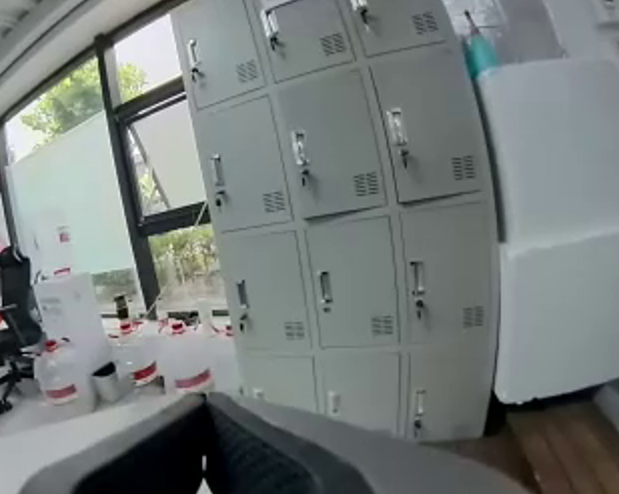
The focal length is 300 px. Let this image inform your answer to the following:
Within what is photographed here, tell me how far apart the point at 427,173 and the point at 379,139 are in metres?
0.17

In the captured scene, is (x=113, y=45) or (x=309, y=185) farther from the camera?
(x=113, y=45)

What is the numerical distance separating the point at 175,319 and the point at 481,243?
1810mm

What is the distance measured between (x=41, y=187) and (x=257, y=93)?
2.46 metres

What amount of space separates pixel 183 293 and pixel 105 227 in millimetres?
837

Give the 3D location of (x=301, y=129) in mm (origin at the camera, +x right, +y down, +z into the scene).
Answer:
(-13, -368, 933)

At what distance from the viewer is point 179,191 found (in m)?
1.88

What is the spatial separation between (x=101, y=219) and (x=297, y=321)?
1847 mm

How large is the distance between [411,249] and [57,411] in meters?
2.04

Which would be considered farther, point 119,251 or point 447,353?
point 119,251

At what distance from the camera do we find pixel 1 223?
211.8cm

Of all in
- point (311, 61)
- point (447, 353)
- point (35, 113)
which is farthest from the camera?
point (35, 113)

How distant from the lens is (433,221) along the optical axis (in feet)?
3.06

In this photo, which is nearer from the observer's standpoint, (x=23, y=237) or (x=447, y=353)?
(x=447, y=353)

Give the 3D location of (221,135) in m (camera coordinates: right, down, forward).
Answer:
(-0.283, -0.388, 0.968)

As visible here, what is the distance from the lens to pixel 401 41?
854 mm

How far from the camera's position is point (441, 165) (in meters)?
0.90

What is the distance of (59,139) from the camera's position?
6.157ft

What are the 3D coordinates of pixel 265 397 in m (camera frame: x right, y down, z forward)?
(-0.145, 0.585, 1.109)

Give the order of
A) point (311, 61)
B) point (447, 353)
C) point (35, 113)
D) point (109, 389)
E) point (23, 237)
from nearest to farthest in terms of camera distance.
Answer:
point (311, 61) < point (447, 353) < point (109, 389) < point (35, 113) < point (23, 237)

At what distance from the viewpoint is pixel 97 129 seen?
1818 mm

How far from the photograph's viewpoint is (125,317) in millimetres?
1740

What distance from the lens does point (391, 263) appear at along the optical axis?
0.97 meters
